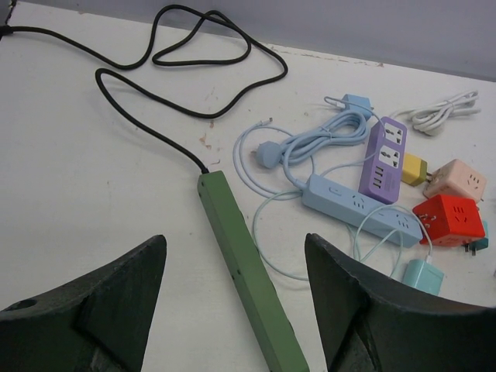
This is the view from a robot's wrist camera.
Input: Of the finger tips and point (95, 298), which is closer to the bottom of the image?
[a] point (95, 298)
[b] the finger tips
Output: a
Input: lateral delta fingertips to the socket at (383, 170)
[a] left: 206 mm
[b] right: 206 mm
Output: b
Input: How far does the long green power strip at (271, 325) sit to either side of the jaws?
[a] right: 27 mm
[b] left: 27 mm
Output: a
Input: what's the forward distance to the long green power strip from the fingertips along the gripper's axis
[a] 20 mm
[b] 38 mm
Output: a
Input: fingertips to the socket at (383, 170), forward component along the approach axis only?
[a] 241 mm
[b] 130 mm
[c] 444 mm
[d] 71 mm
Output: a
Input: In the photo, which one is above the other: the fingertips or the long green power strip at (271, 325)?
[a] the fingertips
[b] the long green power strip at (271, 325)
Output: a
